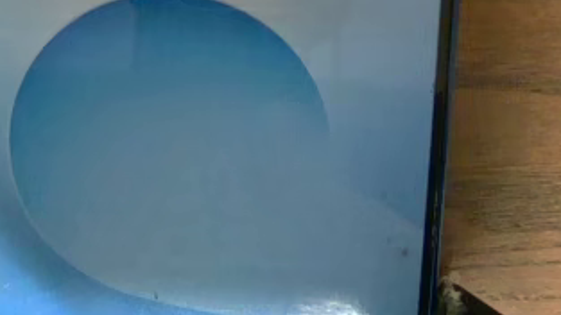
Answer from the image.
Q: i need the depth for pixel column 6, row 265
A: About 0.080 metres.
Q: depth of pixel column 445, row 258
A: About 0.100 metres.
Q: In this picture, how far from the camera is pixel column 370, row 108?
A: About 0.079 metres.
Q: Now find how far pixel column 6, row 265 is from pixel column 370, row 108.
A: About 0.055 metres.
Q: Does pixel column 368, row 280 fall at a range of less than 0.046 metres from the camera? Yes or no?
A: No.
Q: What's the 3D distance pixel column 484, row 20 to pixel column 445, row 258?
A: About 0.038 metres.
